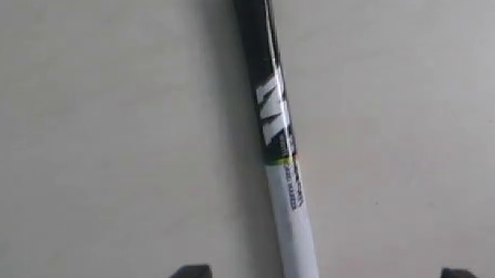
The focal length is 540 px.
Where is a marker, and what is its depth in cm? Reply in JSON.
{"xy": [275, 150], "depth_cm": 22.9}
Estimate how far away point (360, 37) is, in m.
0.244
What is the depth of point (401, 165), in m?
0.259
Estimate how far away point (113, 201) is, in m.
0.218
